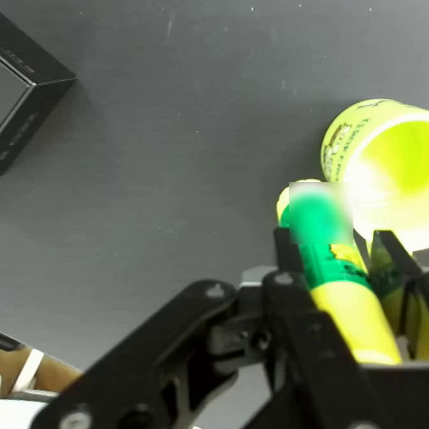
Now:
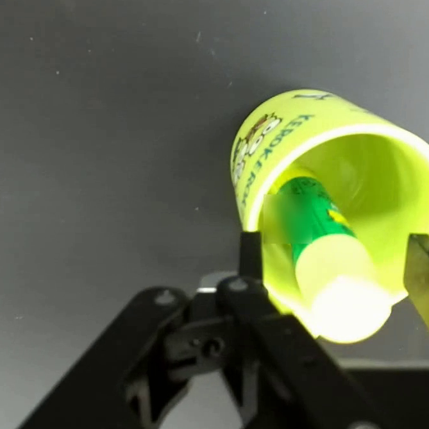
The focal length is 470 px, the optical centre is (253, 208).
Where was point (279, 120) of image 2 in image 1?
[350, 126]
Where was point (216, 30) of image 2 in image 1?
[294, 76]
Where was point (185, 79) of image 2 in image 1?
[279, 114]
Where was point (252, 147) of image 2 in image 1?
[335, 148]
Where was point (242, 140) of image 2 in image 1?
[327, 146]
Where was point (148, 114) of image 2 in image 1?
[259, 143]
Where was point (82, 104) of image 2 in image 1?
[216, 147]
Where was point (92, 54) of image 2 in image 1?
[217, 113]
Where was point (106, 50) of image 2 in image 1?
[226, 109]
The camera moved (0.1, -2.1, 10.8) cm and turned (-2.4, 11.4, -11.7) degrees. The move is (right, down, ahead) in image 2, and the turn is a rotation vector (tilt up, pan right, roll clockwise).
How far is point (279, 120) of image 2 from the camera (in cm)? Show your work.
Same point in image 1: (350, 126)
Lens distortion: small
With the camera's turn undone = (350, 126) rotated by (2.4, -11.4, 11.7) degrees = (272, 120)
Parallax in x = 272 - 279 = -7 px, too small to triangulate
Depth ~ 21.0 cm
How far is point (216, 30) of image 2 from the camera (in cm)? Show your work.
Same point in image 1: (294, 76)
Lens distortion: small
With the camera's turn undone = (294, 76) rotated by (2.4, -11.4, 11.7) degrees = (229, 57)
Parallax in y = 57 - 30 = 27 px
Pixels from centre = 57 - 208 = -151 px
Depth = (focal length * move down - pixels from centre * move ahead) / parallax = (470 * (-2.1) - (-151) * 10.8) / 27 = (-987 - (-1630.8)) / 27 = 643.8 / 27 = 23.8 cm
